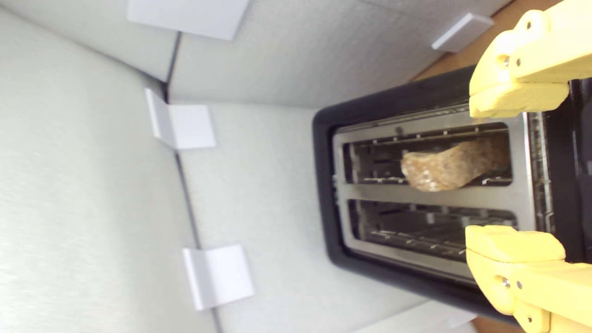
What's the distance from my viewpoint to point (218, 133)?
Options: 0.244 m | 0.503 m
0.503 m

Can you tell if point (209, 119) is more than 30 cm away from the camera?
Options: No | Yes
Yes

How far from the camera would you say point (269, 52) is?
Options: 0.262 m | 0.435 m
0.435 m

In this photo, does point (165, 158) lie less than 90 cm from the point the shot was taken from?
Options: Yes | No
Yes

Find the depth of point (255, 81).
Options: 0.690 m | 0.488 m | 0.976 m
0.488 m

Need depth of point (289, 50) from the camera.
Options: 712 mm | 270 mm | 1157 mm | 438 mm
438 mm

